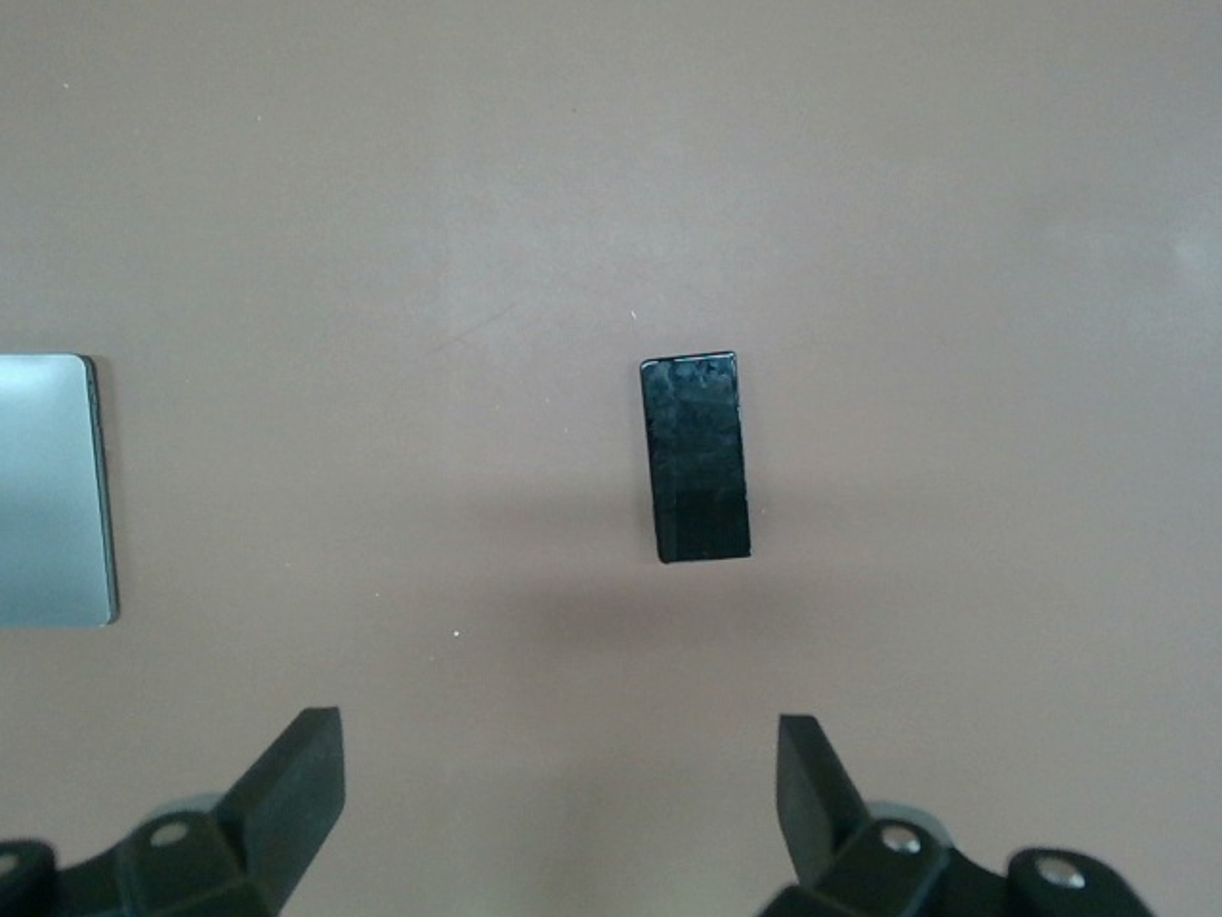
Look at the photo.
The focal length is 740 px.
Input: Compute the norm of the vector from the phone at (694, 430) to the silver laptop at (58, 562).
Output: 506 millimeters
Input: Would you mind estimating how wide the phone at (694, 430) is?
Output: 70 millimeters
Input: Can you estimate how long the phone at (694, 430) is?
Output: 153 millimeters
